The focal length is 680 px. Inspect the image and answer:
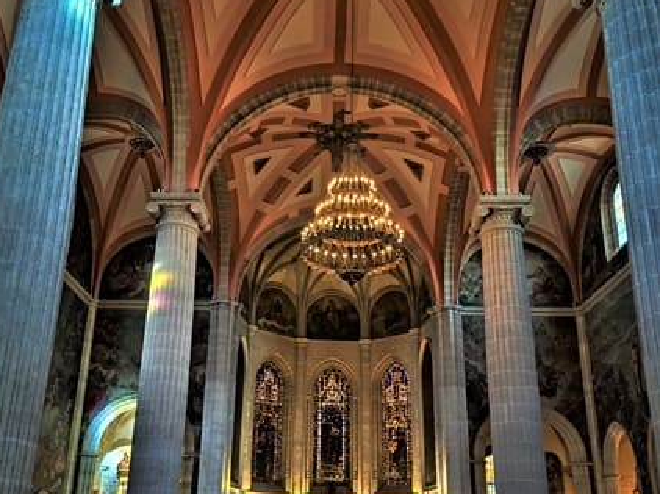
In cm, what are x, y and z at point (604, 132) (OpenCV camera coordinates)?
(644, -268, 1627)

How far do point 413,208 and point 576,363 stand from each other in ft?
22.6

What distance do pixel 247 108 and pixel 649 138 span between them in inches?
399

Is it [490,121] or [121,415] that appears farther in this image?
[121,415]

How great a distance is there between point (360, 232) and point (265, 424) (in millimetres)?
13837

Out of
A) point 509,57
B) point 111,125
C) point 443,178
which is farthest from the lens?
point 443,178

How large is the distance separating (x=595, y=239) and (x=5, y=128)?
1728 centimetres

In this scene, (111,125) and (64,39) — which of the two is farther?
(111,125)

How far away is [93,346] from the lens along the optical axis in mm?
20669

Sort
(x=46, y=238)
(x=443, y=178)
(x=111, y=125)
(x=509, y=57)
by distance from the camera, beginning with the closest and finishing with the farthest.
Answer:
(x=46, y=238)
(x=509, y=57)
(x=111, y=125)
(x=443, y=178)

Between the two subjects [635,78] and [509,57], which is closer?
[635,78]

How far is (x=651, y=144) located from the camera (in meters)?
6.69

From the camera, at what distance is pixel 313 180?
21.7 meters

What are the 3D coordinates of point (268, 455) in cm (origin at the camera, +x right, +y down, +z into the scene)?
(-232, 786, 2529)

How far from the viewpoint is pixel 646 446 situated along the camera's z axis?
16.5 meters

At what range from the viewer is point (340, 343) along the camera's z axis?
27387mm

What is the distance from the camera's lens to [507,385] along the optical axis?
12142 millimetres

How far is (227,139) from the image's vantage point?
15.0 meters

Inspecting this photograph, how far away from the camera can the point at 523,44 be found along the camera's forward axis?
13755mm

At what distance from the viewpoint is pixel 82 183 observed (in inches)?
762

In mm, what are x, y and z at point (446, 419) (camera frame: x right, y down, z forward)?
(3251, 4826, 18854)

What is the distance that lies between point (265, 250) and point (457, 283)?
7480mm

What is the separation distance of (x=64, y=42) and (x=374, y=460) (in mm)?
21213
